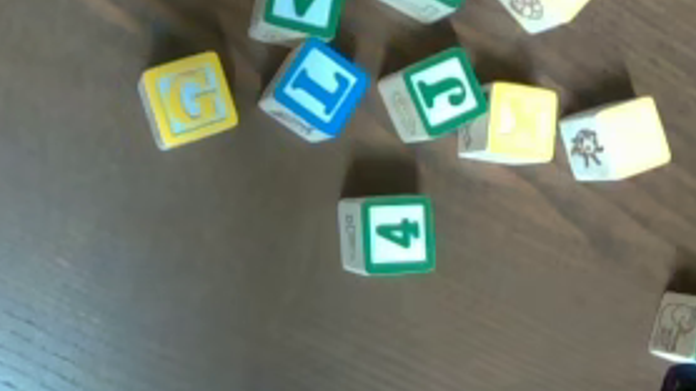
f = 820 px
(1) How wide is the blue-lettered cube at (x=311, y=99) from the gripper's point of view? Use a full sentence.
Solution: The real width of the blue-lettered cube at (x=311, y=99) is roughly 3.2 centimeters.
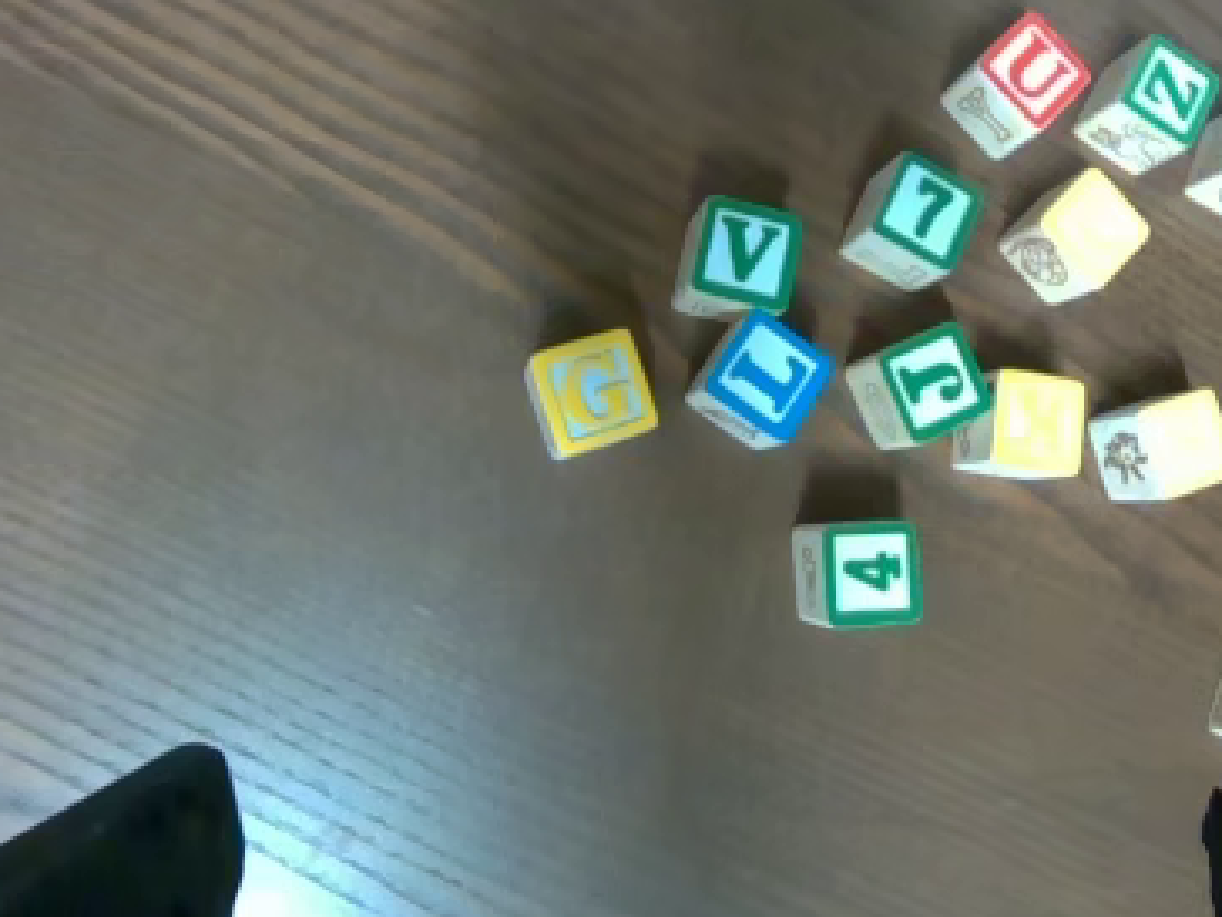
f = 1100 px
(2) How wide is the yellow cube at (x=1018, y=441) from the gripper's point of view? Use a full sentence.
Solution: The real width of the yellow cube at (x=1018, y=441) is roughly 3.5 centimeters.
